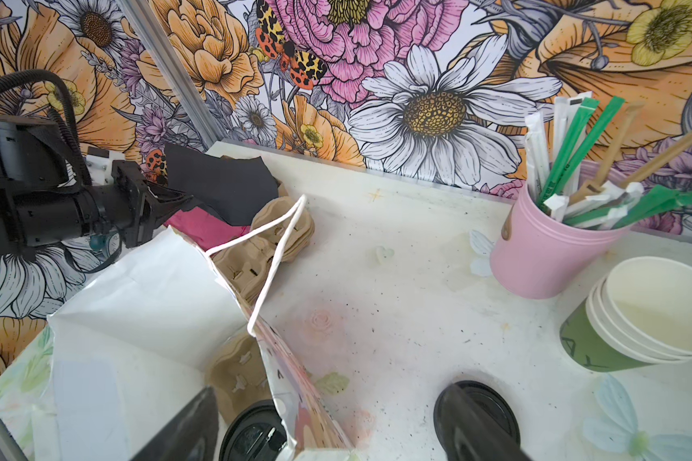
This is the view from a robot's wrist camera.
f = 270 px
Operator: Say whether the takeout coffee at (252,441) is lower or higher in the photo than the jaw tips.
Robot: The takeout coffee at (252,441) is lower in the photo.
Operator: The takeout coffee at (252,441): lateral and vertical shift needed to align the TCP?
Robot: 6.9 cm to the left and 17.6 cm down should do it.
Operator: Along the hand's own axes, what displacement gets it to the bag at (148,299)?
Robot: The TCP reaches the bag at (148,299) after a tool-frame translation of 17.6 cm to the left, 7.8 cm down and 15.9 cm forward.
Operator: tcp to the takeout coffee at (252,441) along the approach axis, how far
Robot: Looks like 8.8 cm.
